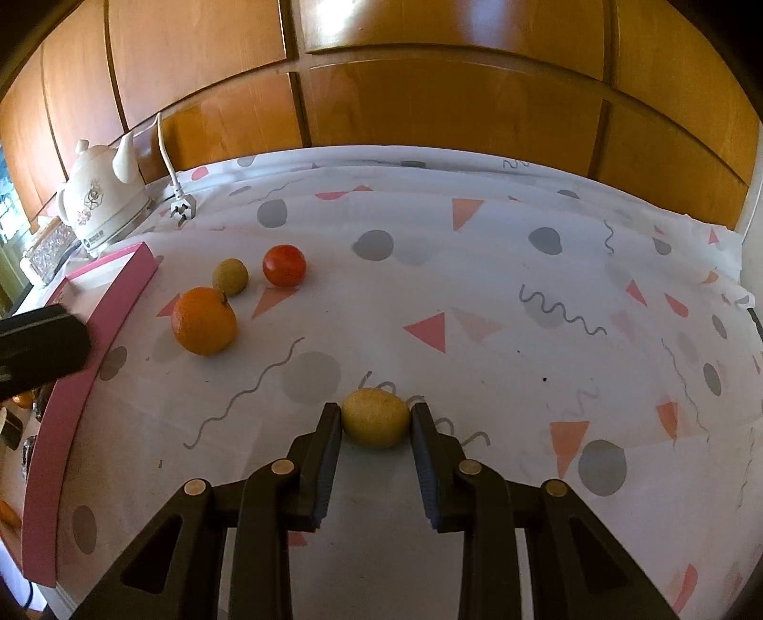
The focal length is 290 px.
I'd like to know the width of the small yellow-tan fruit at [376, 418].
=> 2.7 centimeters
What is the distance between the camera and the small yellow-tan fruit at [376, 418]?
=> 10.7 centimeters
